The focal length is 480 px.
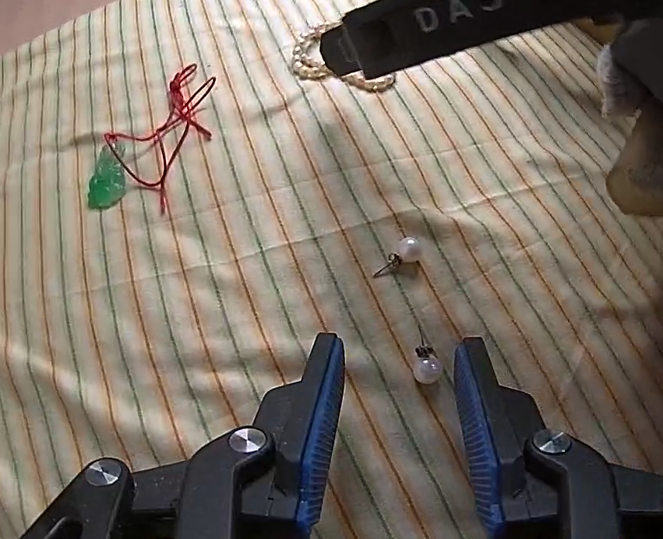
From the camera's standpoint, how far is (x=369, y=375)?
14.3 cm

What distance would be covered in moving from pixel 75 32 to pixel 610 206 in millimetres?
285

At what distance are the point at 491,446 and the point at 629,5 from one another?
93mm

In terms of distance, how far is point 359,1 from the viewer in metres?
0.229

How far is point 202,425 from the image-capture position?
0.136 m

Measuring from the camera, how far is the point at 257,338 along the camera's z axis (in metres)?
0.148

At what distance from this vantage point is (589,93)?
0.198 metres

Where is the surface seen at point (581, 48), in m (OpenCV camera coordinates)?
(0.133, -0.119, 0.214)

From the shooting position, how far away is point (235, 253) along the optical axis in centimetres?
16.2

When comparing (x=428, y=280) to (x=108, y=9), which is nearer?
(x=428, y=280)

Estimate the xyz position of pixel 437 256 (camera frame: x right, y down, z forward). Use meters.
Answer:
(0.036, -0.004, 0.160)

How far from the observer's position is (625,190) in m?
0.121

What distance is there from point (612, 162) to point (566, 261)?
60mm

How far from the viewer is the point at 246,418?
0.138 metres

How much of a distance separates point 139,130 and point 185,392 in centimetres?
11.2

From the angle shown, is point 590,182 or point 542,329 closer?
point 542,329

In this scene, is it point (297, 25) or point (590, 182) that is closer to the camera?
point (590, 182)

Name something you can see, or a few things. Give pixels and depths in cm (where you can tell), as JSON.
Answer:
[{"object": "red cord", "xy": [183, 104]}, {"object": "striped cloth", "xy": [3, 360], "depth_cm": 14.1}]
